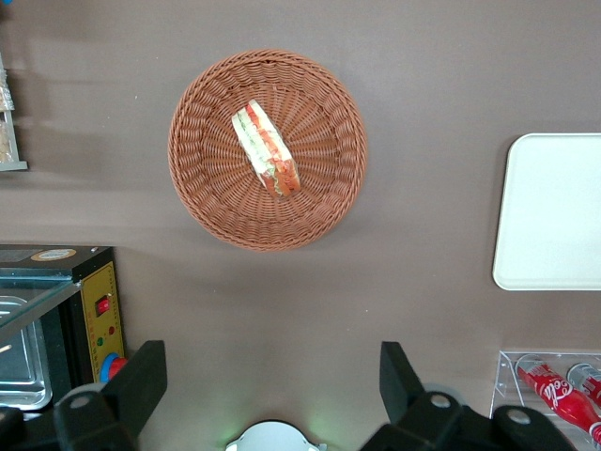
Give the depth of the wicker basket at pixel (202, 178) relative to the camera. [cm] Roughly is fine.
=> 58 cm
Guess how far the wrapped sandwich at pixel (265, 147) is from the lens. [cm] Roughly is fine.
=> 48 cm
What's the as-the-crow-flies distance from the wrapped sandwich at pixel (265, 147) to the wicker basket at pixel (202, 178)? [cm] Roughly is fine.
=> 15 cm
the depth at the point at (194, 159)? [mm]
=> 570 mm
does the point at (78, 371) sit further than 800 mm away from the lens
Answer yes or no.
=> no
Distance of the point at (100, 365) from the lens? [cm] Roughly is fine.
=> 58 cm
